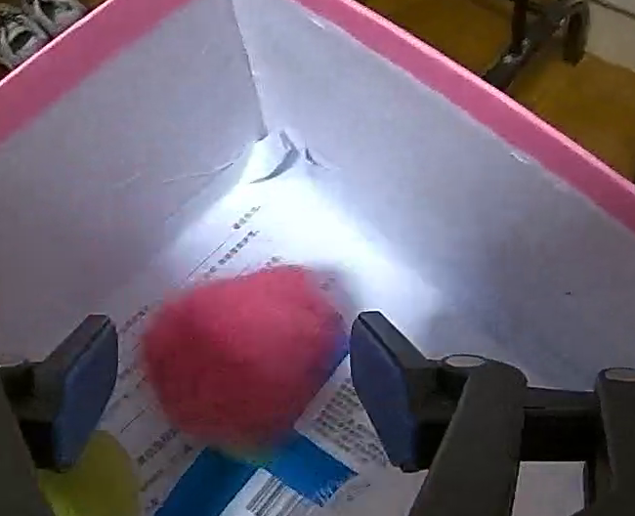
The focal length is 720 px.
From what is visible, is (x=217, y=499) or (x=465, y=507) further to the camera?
(x=217, y=499)

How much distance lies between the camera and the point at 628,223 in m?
0.14

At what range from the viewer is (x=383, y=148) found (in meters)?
0.20

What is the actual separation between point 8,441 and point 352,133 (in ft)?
0.49

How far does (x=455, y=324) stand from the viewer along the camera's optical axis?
234 millimetres

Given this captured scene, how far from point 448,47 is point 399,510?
1026 millimetres

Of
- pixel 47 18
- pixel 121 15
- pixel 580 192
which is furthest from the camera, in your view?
pixel 47 18

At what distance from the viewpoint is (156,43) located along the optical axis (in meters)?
0.19

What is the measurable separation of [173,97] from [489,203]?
98 mm

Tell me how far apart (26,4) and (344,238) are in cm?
118.3

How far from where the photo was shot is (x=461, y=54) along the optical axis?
1.11 meters

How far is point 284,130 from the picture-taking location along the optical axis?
0.810 ft

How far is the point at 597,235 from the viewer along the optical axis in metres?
0.15

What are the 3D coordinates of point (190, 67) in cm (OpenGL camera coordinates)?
(-3.7, 5.6, -20.7)

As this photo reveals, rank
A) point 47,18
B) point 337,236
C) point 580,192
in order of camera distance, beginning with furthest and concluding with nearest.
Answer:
point 47,18 → point 337,236 → point 580,192

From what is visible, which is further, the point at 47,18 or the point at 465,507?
the point at 47,18

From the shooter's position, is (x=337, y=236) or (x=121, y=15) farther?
(x=337, y=236)

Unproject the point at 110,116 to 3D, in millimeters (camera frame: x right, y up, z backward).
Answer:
(-58, 39, -196)

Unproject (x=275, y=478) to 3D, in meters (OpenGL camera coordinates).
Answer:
(-0.011, -0.063, -0.201)

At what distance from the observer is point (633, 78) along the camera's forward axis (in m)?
1.04

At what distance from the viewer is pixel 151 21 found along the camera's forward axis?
0.601ft

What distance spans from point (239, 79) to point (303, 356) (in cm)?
9.1

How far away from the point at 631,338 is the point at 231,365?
0.349ft
